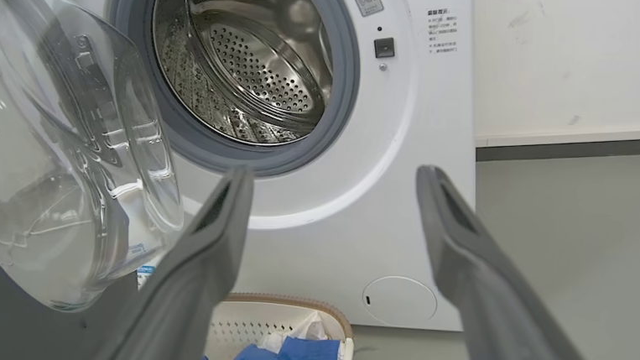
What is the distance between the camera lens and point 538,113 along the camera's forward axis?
3.416 feet

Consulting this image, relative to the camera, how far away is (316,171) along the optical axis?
0.584 metres

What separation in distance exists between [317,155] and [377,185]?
0.092 m

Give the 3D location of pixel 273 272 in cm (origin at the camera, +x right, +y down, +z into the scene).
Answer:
(-7.7, 14.9, 68.6)

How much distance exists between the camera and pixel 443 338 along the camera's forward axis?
0.696 m

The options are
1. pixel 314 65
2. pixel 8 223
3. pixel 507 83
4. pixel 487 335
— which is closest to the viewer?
pixel 487 335

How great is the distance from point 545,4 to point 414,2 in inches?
26.74

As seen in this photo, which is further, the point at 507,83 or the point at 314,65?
the point at 507,83

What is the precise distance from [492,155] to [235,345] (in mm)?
822

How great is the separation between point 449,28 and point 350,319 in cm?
49.2

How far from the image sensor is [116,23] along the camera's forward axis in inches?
21.16

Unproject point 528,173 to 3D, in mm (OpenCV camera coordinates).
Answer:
(534, -18, 1051)

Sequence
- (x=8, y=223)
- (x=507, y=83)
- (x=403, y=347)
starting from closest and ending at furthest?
1. (x=8, y=223)
2. (x=403, y=347)
3. (x=507, y=83)

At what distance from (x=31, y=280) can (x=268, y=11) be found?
0.725 m

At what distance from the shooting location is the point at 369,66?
48.9 cm

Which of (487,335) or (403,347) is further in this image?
(403,347)

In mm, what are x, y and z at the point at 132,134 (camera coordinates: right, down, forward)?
(-177, -43, 391)

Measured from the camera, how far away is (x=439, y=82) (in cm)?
45.8

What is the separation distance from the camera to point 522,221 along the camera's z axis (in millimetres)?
904

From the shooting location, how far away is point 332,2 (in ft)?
1.506

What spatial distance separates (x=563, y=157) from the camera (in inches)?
42.57

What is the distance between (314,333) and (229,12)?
668 millimetres

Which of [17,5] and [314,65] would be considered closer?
[17,5]
